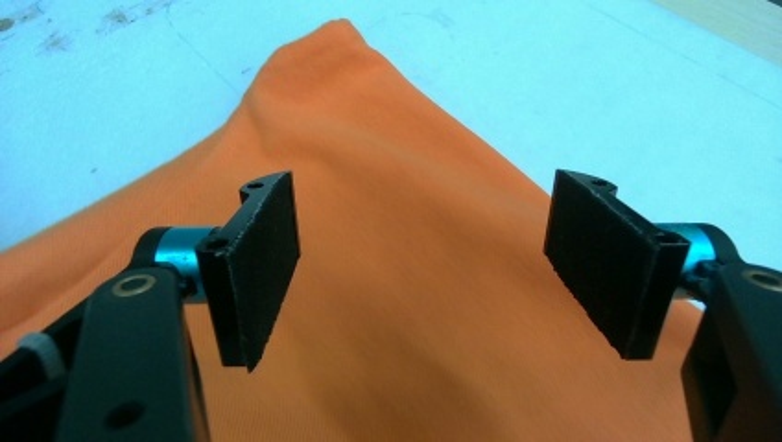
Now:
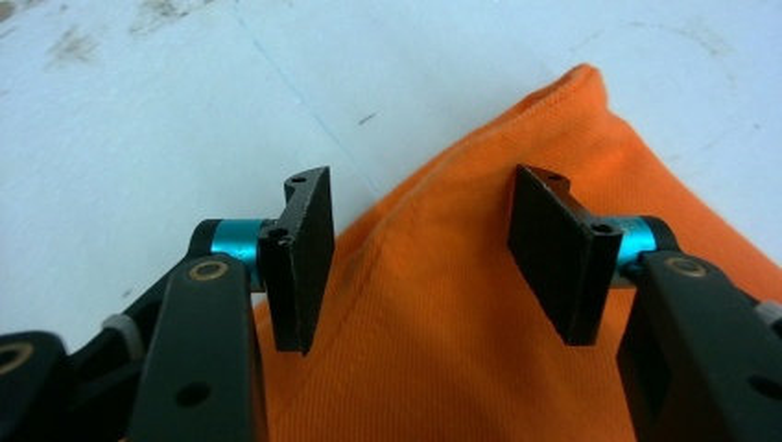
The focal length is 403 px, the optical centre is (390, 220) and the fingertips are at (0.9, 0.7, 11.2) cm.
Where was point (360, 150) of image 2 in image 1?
[241, 86]
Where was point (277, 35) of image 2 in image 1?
[193, 30]
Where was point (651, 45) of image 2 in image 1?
[413, 23]
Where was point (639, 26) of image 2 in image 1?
[406, 14]
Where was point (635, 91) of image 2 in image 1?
[402, 46]
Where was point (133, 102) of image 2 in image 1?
[98, 71]
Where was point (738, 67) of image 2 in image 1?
[456, 31]
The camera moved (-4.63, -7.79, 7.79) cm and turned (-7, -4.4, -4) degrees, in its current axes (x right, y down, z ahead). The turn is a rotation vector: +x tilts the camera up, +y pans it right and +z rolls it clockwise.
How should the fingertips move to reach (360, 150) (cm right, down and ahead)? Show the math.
Match in image 1: (241, 86)
Lens distortion: small
With the camera's turn undone = (241, 86) rotated by (7, 4.4, 4) degrees = (280, 23)
Shift in y = 23 - 150 = -127 px
Pixels from centre = 23 - 220 = -197 px
Depth = (focal length * move down - pixels from centre * move ahead) / shift = (403 * (-7.79) - (-197) * 7.79) / (-127) = (-3139.37 - (-1534.63)) / (-127) = -1604.74 / (-127) = 12.6 cm
Right of the camera = (x - centre x) * depth / focal length = (360 - 390) * 12.6 / 403 = -0.9 cm
Down from the camera = (y - centre y) * depth / focal length = (150 - 220) * 12.6 / 403 = -2.2 cm
From the fingertips = (right, down, depth) - fingertips = (-0.9, -2.2, 12.6) - (0.9, 0.7, 11.2) = (-1.8, -2.9, 1.4) cm
Is that point where the fingertips would close? no
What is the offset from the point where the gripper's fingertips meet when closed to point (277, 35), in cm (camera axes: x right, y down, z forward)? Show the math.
Match in image 1: (193, 30)
Lens distortion: small
With the camera's turn undone = (193, 30) rotated by (7, 4.4, 4) degrees = (234, -39)
Shift in y = -39 - 35 = -74 px
Pixels from centre = -39 - 220 = -259 px
Depth = (focal length * move down - pixels from centre * move ahead) / shift = (403 * (-7.79) - (-259) * 7.79) / (-74) = (-3139.37 - (-2017.61)) / (-74) = -1121.76 / (-74) = 15.2 cm
Right of the camera = (x - centre x) * depth / focal length = (277 - 390) * 15.2 / 403 = -4.3 cm
Down from the camera = (y - centre y) * depth / focal length = (35 - 220) * 15.2 / 403 = -7.0 cm
From the fingertips = (right, down, depth) - fingertips = (-4.3, -7.0, 15.2) - (0.9, 0.7, 11.2) = (-5.2, -7.7, 4.0) cm
Is that point where the fingertips would close? no
